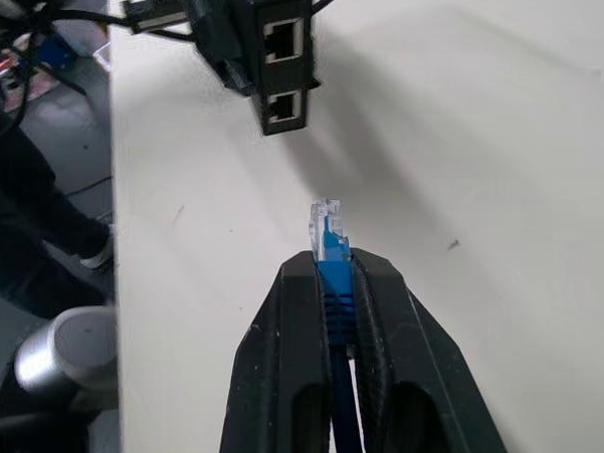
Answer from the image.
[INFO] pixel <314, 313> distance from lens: 6.9 cm.
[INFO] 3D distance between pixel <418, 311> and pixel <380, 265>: 1.4 cm.
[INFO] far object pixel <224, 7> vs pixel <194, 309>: Pixel <194, 309>.
